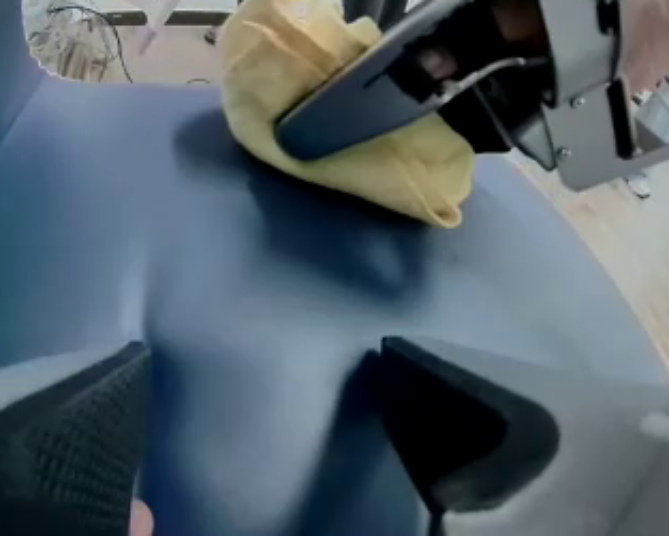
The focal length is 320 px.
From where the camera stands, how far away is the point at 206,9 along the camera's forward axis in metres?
1.386

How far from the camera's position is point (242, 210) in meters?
0.151

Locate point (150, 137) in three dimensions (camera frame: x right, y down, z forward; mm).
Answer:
(-109, -75, 160)

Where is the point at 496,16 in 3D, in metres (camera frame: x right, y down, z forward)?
(0.063, -0.084, 0.089)

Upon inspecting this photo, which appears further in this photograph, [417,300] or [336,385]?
[417,300]

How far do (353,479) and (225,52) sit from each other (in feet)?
0.594

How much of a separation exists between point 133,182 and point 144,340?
0.085 m

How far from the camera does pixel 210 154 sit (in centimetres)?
16.7

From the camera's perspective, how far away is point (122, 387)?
0.067 metres

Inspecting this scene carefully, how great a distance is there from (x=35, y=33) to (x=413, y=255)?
2.937 feet

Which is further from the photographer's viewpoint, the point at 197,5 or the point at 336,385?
the point at 197,5

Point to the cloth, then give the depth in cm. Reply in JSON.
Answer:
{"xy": [268, 54], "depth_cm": 11.8}

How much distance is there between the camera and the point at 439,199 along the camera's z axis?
160mm

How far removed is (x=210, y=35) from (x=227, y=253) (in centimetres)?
180.2

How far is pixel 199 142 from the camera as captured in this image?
0.171 m

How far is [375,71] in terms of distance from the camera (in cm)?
10.4

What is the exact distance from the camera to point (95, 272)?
0.364ft

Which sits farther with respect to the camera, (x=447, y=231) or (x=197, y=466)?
(x=447, y=231)

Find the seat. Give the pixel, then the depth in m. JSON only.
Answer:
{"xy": [251, 270], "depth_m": 0.135}
